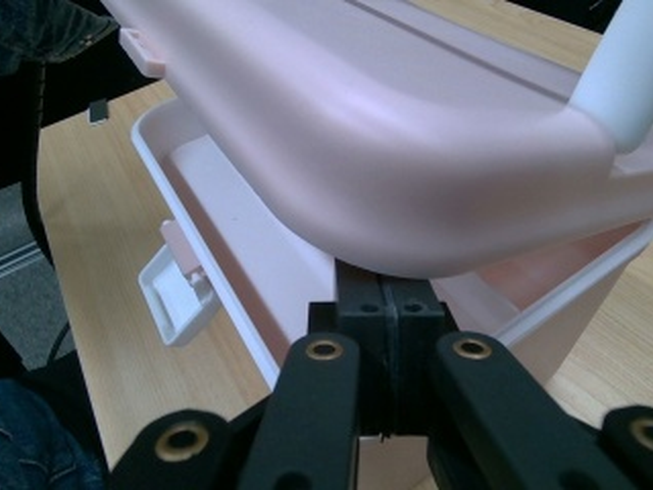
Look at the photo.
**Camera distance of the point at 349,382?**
The depth is 0.063 m.

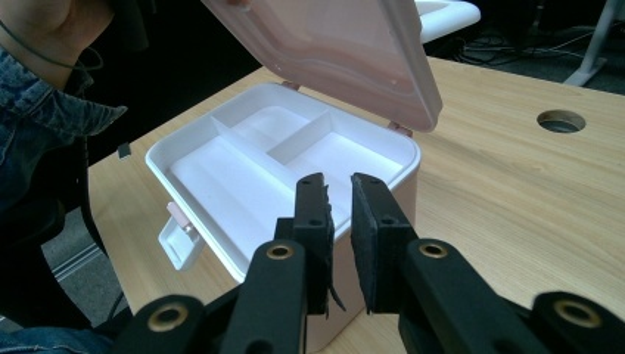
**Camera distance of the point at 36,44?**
The depth is 0.279 m.

